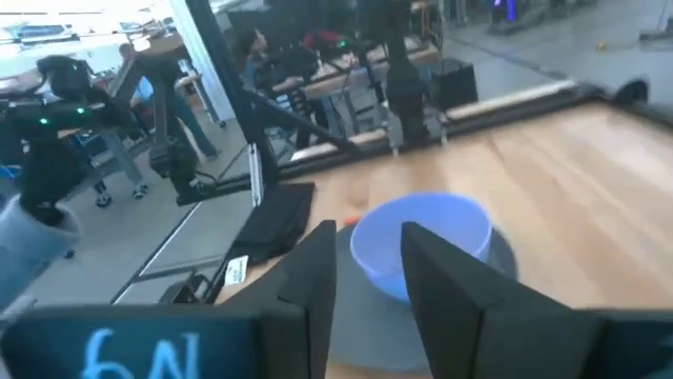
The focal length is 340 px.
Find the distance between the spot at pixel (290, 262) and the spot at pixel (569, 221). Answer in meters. 0.462m or so.
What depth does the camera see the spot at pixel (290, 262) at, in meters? Around 0.077m.
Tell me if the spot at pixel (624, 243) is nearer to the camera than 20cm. Nope.
